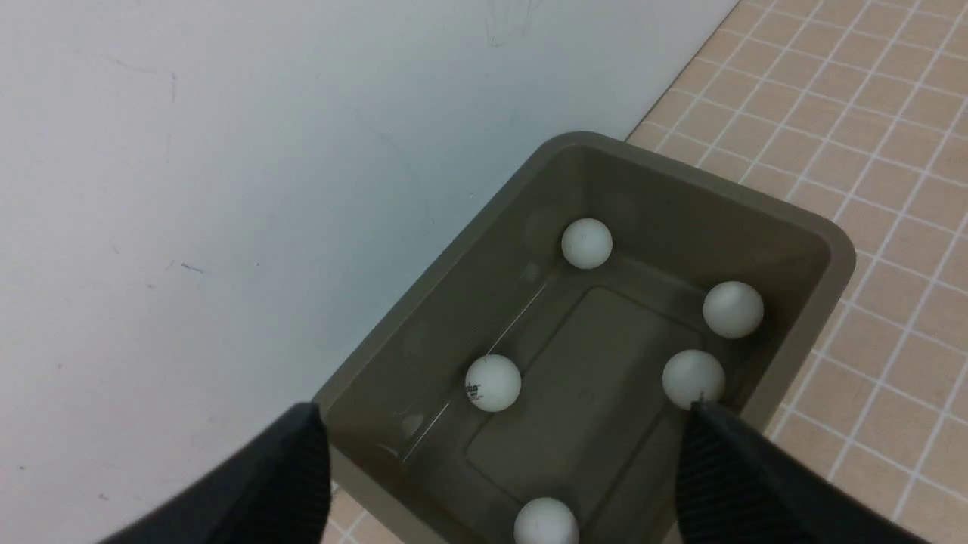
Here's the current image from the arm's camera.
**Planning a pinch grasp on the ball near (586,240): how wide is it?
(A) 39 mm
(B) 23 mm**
(A) 39 mm

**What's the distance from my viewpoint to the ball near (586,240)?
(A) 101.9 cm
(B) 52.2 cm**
(B) 52.2 cm

